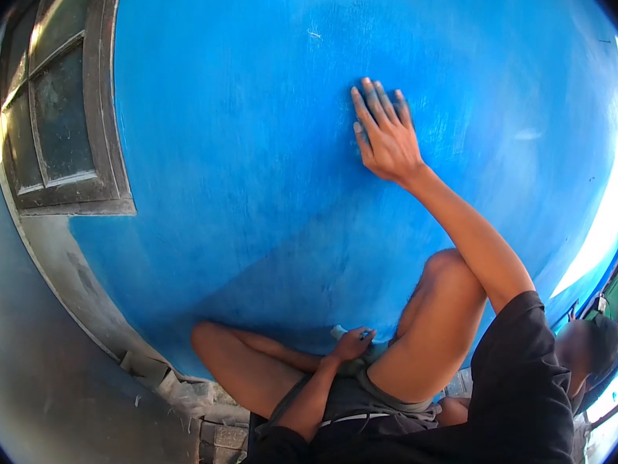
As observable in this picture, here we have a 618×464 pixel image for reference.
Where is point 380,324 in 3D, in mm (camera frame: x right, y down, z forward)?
(209, 270, 652)

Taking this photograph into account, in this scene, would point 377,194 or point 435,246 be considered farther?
point 435,246

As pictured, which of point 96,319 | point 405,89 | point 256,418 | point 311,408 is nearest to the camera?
point 405,89

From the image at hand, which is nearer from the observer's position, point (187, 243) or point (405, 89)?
point (405, 89)

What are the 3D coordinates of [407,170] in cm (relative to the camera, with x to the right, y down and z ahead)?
(15.0, -9.4, 34.2)

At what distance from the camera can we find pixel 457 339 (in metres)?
0.284

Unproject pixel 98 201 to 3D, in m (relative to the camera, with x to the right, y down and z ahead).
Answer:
(-0.506, -0.077, 0.414)

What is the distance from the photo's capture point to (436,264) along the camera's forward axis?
31.9 centimetres

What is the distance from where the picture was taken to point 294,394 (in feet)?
1.452

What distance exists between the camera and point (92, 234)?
46.5cm

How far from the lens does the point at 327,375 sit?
455mm

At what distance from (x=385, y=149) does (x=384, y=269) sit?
0.944 feet

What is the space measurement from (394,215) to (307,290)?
26.5 centimetres

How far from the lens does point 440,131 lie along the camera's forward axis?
348 millimetres

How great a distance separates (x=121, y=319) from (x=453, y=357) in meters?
1.066

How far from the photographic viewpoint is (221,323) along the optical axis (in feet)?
2.079

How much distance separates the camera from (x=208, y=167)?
1.278ft

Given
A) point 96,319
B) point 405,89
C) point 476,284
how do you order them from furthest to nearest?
point 96,319 > point 405,89 > point 476,284

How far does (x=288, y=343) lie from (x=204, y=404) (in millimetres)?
599

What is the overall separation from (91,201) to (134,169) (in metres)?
0.189

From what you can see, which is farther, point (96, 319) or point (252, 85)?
point (96, 319)

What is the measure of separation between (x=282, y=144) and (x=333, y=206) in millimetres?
145

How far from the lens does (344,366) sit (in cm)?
54.1
